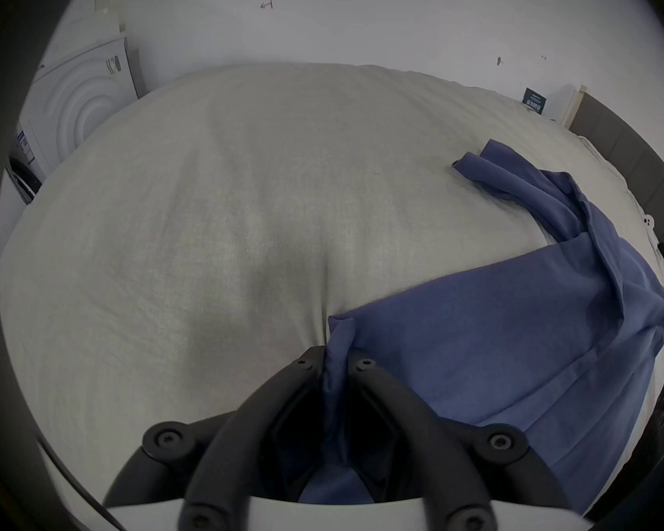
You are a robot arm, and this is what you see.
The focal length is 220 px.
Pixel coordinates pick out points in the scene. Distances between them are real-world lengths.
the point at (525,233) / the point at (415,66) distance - 92.4 cm
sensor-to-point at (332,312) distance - 11.2 cm
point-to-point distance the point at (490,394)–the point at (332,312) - 10.1 cm
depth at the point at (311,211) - 14.6 cm
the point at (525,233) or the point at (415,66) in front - the point at (525,233)
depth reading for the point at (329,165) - 17.4 cm
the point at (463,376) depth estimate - 9.7 cm
